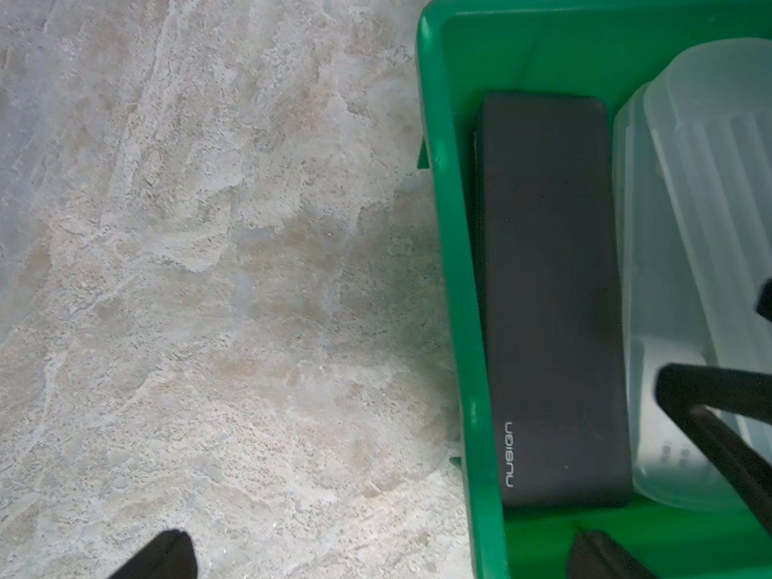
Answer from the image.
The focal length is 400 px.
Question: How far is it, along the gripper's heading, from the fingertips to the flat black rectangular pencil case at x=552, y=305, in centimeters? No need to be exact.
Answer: 12cm in the pointing direction.

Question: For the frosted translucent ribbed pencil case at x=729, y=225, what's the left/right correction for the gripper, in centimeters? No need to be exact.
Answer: 17cm to the right.

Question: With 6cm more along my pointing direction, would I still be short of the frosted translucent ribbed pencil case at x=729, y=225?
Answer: Yes.

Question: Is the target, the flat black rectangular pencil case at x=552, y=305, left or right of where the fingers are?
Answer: My answer: right.

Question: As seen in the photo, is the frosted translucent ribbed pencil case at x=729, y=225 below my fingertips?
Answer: No.

